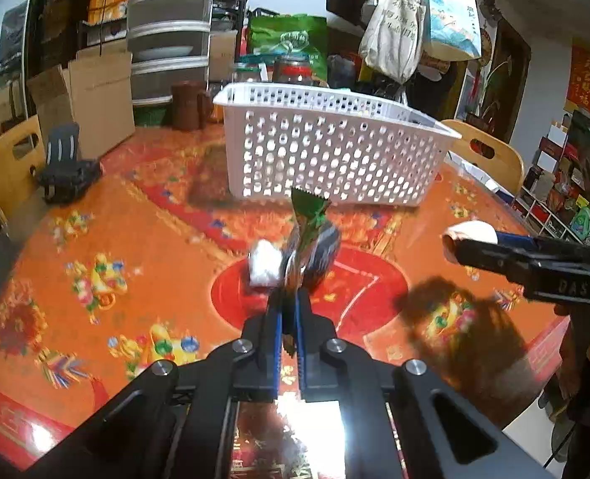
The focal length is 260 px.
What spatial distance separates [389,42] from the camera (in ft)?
2.281

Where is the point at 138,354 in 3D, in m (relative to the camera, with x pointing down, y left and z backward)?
(0.083, 0.109, -0.146)

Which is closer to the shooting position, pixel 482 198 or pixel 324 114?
pixel 324 114

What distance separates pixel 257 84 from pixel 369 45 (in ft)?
2.264

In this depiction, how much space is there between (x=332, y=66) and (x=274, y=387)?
1326 mm

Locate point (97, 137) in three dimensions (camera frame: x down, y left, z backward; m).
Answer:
(-0.181, 0.357, -0.339)

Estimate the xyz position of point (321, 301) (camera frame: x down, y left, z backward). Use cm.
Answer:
(5.1, -2.2, -21.0)

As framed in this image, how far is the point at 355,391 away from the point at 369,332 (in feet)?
0.475

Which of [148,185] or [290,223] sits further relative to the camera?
[148,185]

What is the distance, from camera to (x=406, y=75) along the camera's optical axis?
75.6 cm

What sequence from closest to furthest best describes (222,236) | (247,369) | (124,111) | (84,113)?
(247,369)
(222,236)
(84,113)
(124,111)

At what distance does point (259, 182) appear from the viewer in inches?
10.76

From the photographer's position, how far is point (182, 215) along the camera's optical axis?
0.271 meters

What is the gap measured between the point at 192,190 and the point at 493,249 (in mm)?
328

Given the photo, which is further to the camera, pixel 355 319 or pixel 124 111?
pixel 124 111

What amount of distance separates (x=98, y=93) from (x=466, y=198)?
70.6cm

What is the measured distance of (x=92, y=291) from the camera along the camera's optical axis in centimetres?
17.3

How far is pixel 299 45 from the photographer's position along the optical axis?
2.919 feet

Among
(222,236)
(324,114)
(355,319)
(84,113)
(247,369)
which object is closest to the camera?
(247,369)

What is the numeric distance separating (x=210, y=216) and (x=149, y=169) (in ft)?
0.565

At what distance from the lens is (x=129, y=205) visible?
0.271 m

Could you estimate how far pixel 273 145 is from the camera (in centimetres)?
24.4

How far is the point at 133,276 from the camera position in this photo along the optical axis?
0.645 feet
